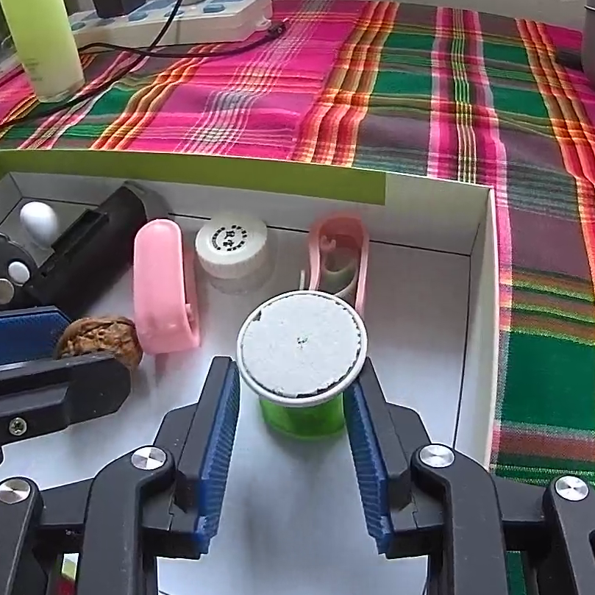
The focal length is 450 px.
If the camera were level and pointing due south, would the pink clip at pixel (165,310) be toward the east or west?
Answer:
east
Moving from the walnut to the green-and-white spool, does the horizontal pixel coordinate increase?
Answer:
yes
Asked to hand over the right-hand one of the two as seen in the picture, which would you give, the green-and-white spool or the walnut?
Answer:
the green-and-white spool
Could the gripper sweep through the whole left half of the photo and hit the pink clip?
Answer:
yes
